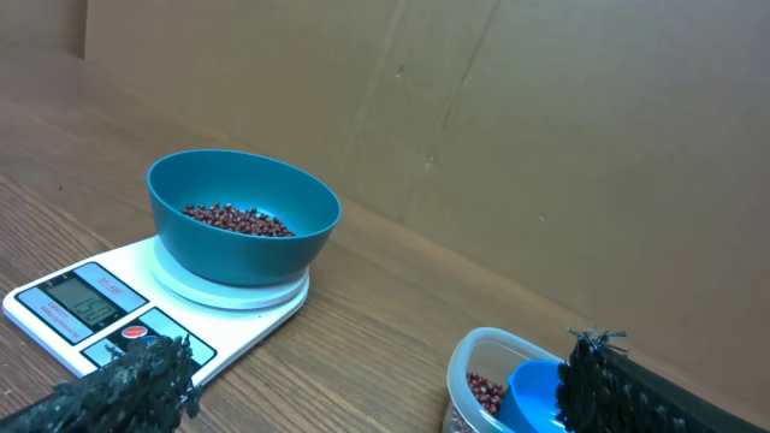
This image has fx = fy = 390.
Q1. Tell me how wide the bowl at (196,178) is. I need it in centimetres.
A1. Around 13.7 centimetres.

